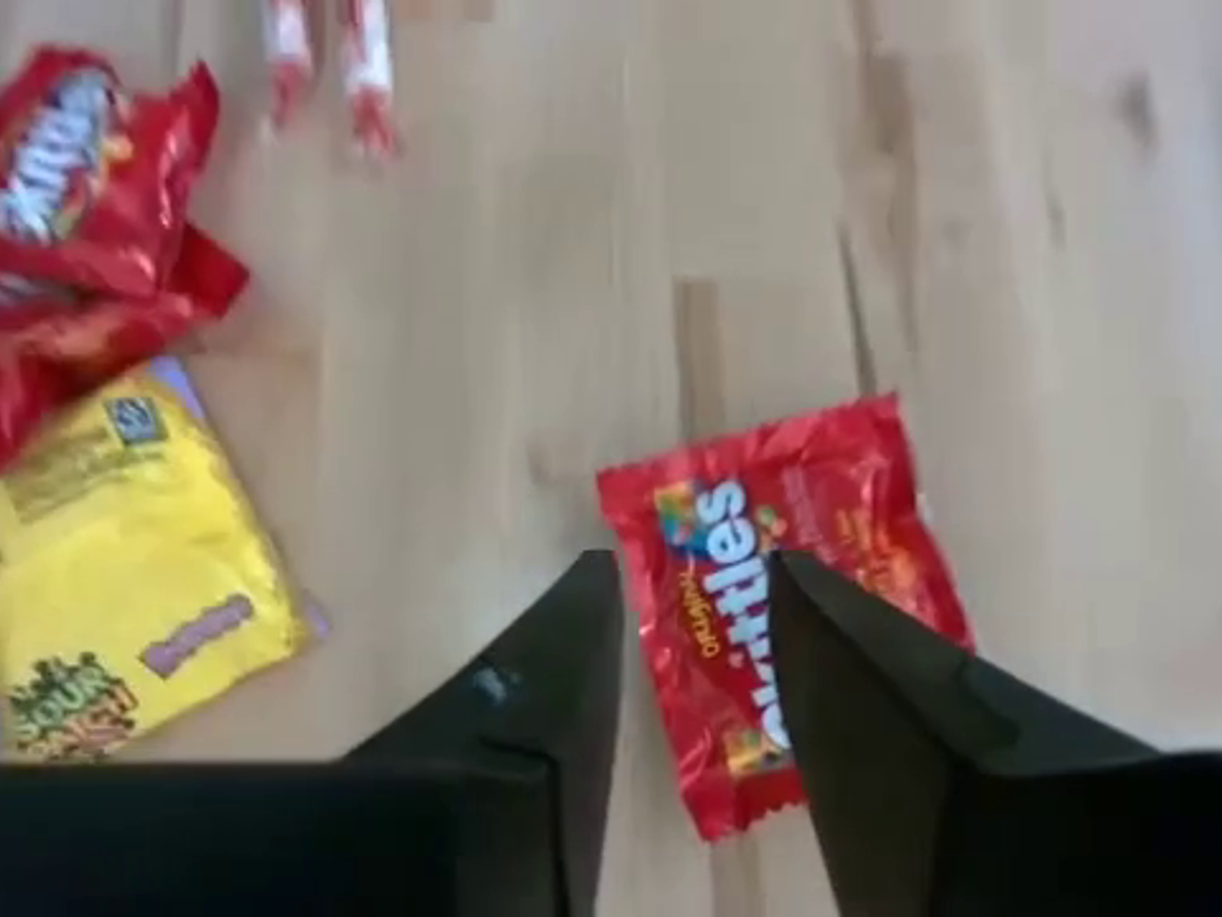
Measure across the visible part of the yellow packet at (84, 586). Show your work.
Physical size ≈ 6.4 cm
Endpoints: (19, 460), (157, 727)
Apparent size = √((157 - 19)² + (727 - 460)²) = 301 px
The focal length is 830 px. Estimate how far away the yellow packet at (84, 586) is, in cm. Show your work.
Distance from the camera = focal length · physical size / apparent size = 830 · 6.4 / 301 = 17.6 cm
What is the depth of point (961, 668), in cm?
7.4
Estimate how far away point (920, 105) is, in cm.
22.1
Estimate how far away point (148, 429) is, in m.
0.189
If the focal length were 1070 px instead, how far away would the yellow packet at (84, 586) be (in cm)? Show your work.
Distance from the camera = focal length · physical size / apparent size = 1070 · 6.4 / 301 = 22.8 cm
